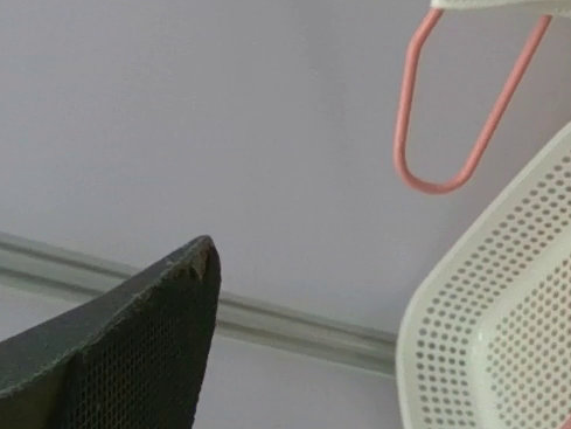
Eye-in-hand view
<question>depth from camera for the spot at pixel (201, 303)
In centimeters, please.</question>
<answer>14.1 cm</answer>
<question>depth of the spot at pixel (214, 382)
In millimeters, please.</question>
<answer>705 mm</answer>
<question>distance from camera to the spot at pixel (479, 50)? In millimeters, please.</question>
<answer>624 mm</answer>
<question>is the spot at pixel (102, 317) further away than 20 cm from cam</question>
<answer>no</answer>
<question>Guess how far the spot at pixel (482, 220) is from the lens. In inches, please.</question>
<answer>27.6 in</answer>
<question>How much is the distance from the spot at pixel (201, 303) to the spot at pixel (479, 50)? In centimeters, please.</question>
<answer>53.8 cm</answer>
